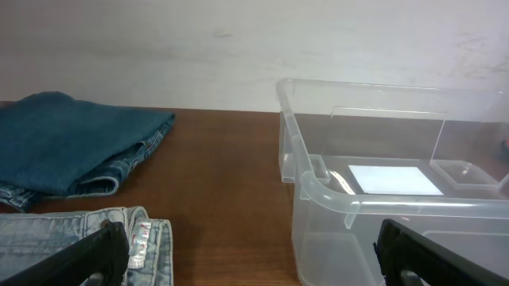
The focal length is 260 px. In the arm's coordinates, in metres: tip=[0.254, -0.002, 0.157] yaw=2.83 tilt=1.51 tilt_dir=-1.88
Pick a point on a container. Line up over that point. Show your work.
Container: at (393, 155)
Where the gripper would land: below the image
Gap right in the image ~ 0.254 m
Gap up in the image ~ 0.321 m
Image right, in the arm's axes = (cos(yaw), sin(yaw)) = (cos(2.83), sin(2.83)) = (-0.952, 0.307)
Image up, in the arm's axes = (-sin(yaw), cos(yaw)) = (-0.307, -0.952)
Move = gap right * image right + gap up * image up = 0.254 * (-0.952, 0.307) + 0.321 * (-0.307, -0.952) = (-0.340, -0.228) m
Goal = tip + move = (0.254, -0.002) + (-0.340, -0.228) = (-0.086, -0.230) m
Distance to move = sqrt((-0.340)**2 + (-0.228)**2) = 0.409 m
Lined up already (within 0.02 m)? 0.409 >= 0.02, so no
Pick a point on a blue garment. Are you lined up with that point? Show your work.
Blue garment: at (75, 142)
Where the gripper would land: below the image
Gap right in the image ~ -0.252 m
Gap up in the image ~ 0.252 m
Image right, in the arm's axes = (cos(yaw), sin(yaw)) = (cos(2.83), sin(2.83)) = (-0.952, 0.307)
Image up, in the arm's axes = (-sin(yaw), cos(yaw)) = (-0.307, -0.952)
Move = gap right * image right + gap up * image up = -0.252 * (-0.952, 0.307) + 0.252 * (-0.307, -0.952) = (0.163, -0.317) m
Goal = tip + move = (0.254, -0.002) + (0.163, -0.317) = (0.417, -0.319) m
Distance to move = sqrt(0.163**2 + (-0.317)**2) = 0.356 m
Lined up (within 0.02 m)? 0.356 >= 0.02, so no
